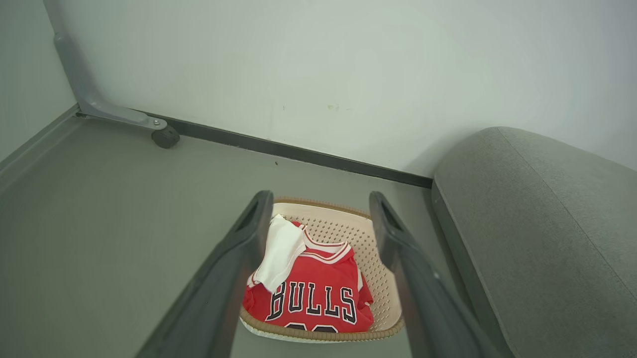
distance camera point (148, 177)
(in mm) Approximately 580 millimetres
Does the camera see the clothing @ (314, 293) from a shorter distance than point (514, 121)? Yep
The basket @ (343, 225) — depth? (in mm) Approximately 531 millimetres
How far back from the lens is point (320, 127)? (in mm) Approximately 696 millimetres
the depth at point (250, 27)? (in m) Approximately 0.513 metres
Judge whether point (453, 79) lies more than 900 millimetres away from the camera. Nope
